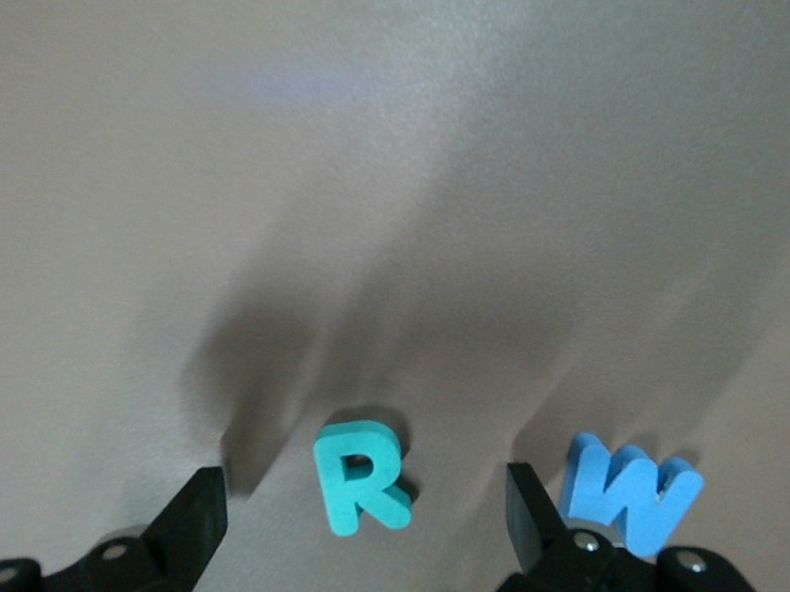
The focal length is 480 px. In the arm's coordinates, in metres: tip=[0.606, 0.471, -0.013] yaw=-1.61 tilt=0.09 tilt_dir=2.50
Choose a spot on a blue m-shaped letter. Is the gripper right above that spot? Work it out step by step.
Blue m-shaped letter: at (623, 490)
Spot straight below the gripper: (366, 471)
Offset right in the image ≈ 0.082 m
Offset up in the image ≈ 0.002 m
Image right, in the arm's axes = (cos(yaw), sin(yaw)) = (cos(-1.61), sin(-1.61)) = (-0.039, -0.999)
Image up, in the arm's axes = (-sin(yaw), cos(yaw)) = (0.999, -0.039)
Move = offset right × image right + offset up × image up = 0.082 × (-0.039, -0.999) + 0.002 × (0.999, -0.039) = (-0.001, -0.082) m
Goal = tip + move = (0.606, 0.471) + (-0.001, -0.082) = (0.605, 0.389) m
Length of the move = √((-0.001)² + (-0.082)²) = 0.082 m
Lined up (within 0.02 m)? 0.082 ≥ 0.02, so no
